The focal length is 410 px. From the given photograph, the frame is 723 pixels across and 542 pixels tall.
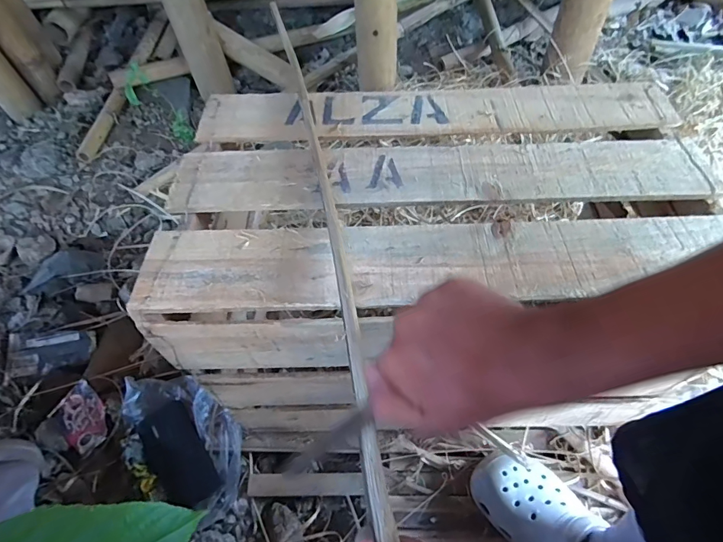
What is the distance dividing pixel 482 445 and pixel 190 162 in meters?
0.569

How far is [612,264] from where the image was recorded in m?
0.369

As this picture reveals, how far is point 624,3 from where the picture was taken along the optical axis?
133.2cm

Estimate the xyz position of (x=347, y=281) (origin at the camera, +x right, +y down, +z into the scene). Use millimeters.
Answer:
(-12, 10, 350)

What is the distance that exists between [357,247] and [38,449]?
2.086 ft

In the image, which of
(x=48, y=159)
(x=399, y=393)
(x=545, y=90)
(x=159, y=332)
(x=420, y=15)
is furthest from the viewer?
(x=420, y=15)

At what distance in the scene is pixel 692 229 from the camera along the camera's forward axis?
1.276 feet

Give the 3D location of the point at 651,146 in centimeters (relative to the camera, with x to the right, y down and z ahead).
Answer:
(33.0, -14.0, 46.6)

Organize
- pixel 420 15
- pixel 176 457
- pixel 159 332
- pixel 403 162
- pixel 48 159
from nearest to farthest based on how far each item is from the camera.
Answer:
pixel 159 332
pixel 403 162
pixel 176 457
pixel 48 159
pixel 420 15

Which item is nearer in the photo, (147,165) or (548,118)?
(548,118)

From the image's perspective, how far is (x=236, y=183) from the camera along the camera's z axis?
46.3cm

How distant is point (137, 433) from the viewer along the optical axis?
65.3 centimetres

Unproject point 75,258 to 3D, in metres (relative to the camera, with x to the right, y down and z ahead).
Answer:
(-0.592, -0.024, 0.874)

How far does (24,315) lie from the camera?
81.1cm

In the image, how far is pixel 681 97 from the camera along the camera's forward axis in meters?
0.895

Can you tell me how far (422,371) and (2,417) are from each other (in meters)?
0.803

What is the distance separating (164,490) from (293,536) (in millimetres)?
216

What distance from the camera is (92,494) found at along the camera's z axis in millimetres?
619

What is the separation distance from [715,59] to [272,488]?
1.212m

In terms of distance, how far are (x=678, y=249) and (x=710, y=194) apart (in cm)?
9.4

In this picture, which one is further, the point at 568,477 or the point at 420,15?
the point at 420,15

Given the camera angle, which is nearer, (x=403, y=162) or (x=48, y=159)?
(x=403, y=162)

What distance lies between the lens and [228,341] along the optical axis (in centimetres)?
40.5
